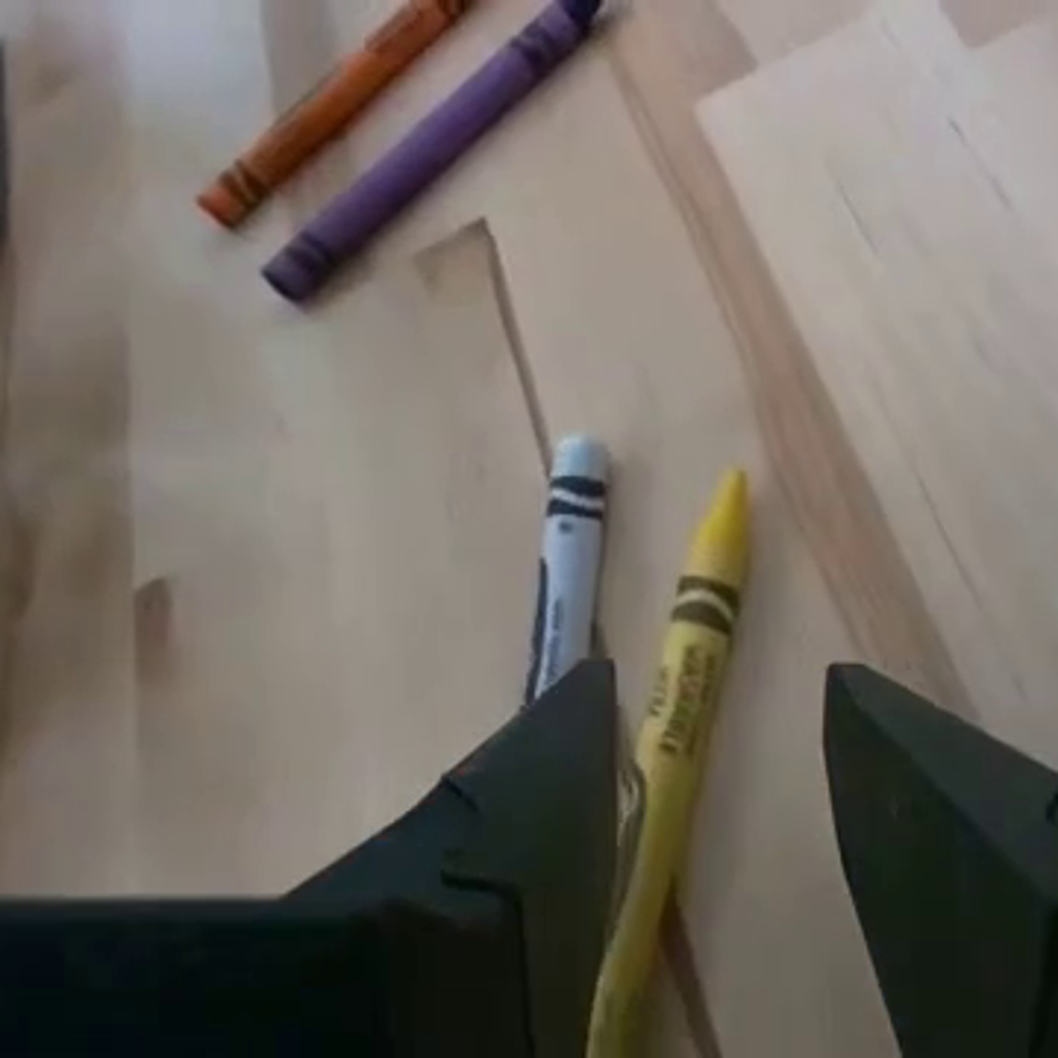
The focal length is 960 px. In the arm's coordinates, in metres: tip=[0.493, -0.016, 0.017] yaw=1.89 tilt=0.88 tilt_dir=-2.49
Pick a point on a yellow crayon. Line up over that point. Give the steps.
Yellow crayon: pixel (674, 706)
Spot straight below the gripper: (767, 741)
Gap right in the image ≈ -0.011 m
Gap up in the image ≈ 0.004 m
Image right, in the arm's axes = (cos(yaw), sin(yaw)) = (cos(1.89), sin(1.89)) = (-0.314, 0.949)
Image up, in the arm's axes = (-sin(yaw), cos(yaw)) = (-0.949, -0.314)
Move = gap right × image right + gap up × image up = -0.011 × (-0.314, 0.949) + 0.004 × (-0.949, -0.314) = (0.000, -0.012) m
Target = tip + move = (0.493, -0.016) + (0.000, -0.012) = (0.493, -0.028) m
Length of the move = √(0.000² + (-0.012)²) = 0.012 m
Already lined up (within 0.02 m)? 0.012 < 0.02, so yes
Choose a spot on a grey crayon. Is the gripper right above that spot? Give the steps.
Grey crayon: pixel (565, 559)
Spot straight below the gripper: (767, 741)
Gap right in the image ≈ -0.027 m
Gap up in the image ≈ 0.028 m
Image right, in the arm's axes = (cos(yaw), sin(yaw)) = (cos(1.89), sin(1.89)) = (-0.314, 0.949)
Image up, in the arm's axes = (-sin(yaw), cos(yaw)) = (-0.949, -0.314)
Move = gap right × image right + gap up × image up = -0.027 × (-0.314, 0.949) + 0.028 × (-0.949, -0.314) = (-0.018, -0.034) m
Target = tip + move = (0.493, -0.016) + (-0.018, -0.034) = (0.475, -0.050) m
Length of the move = √((-0.018)² + (-0.034)²) = 0.038 m
Lined up (within 0.02 m)? 0.038 ≥ 0.02, so no
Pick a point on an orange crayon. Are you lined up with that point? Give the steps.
Orange crayon: pixel (327, 110)
Spot straight below the gripper: (767, 741)
Gap right in the image ≈ -0.084 m
Gap up in the image ≈ 0.143 m
Image right, in the arm's axes = (cos(yaw), sin(yaw)) = (cos(1.89), sin(1.89)) = (-0.314, 0.949)
Image up, in the arm's axes = (-sin(yaw), cos(yaw)) = (-0.949, -0.314)
Move = gap right × image right + gap up × image up = -0.084 × (-0.314, 0.949) + 0.143 × (-0.949, -0.314) = (-0.109, -0.125) m
Target = tip + move = (0.493, -0.016) + (-0.109, -0.125) = (0.384, -0.141) m
Length of the move = √((-0.109)² + (-0.125)²) = 0.166 m
Lined up (within 0.02 m)? 0.166 ≥ 0.02, so no
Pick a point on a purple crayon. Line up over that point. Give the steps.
Purple crayon: pixel (433, 148)
Spot straight below the gripper: (767, 741)
Gap right in the image ≈ -0.058 m
Gap up in the image ≈ 0.122 m
Image right, in the arm's axes = (cos(yaw), sin(yaw)) = (cos(1.89), sin(1.89)) = (-0.314, 0.949)
Image up, in the arm's axes = (-sin(yaw), cos(yaw)) = (-0.949, -0.314)
Move = gap right × image right + gap up × image up = -0.058 × (-0.314, 0.949) + 0.122 × (-0.949, -0.314) = (-0.098, -0.093) m
Target = tip + move = (0.493, -0.016) + (-0.098, -0.093) = (0.395, -0.109) m
Length of the move = √((-0.098)² + (-0.093)²) = 0.135 m
Already lined up (within 0.02 m)? 0.135 ≥ 0.02, so no
